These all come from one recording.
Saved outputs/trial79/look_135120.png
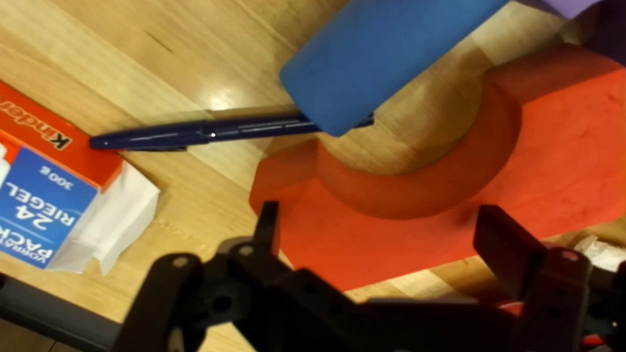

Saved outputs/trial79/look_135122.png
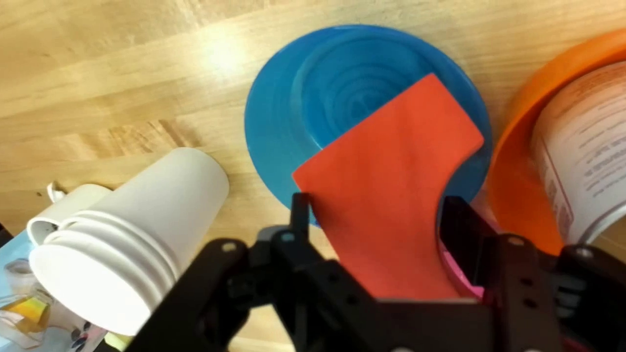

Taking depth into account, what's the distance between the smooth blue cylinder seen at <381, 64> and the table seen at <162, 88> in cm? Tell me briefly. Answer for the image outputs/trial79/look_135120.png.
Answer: Approximately 10.6 cm.
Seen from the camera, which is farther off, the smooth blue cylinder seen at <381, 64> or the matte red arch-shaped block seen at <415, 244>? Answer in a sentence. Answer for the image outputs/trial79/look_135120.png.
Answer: The matte red arch-shaped block is deeper.
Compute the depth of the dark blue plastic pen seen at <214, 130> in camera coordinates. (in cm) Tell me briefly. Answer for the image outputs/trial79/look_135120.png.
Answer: Roughly 17.5 cm.
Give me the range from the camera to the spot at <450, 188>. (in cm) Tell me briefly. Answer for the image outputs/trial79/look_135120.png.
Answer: Somewhere near 16.5 cm.
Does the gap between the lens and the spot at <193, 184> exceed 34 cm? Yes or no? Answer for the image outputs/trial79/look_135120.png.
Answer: No
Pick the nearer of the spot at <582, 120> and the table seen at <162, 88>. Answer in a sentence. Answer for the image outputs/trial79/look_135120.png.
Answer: The spot at <582, 120> is closest.
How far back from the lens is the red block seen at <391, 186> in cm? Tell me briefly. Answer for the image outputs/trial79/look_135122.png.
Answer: About 14.1 cm.
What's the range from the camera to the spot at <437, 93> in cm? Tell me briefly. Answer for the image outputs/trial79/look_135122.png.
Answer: Roughly 14.1 cm.
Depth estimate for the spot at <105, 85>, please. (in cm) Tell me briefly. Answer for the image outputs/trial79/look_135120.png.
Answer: 16.7 cm from the camera.
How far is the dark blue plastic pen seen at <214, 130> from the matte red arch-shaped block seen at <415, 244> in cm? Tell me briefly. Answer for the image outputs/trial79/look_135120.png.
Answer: Around 11.0 cm, point to point.
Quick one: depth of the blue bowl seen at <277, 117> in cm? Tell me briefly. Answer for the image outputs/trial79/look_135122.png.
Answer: Looks like 22.1 cm.
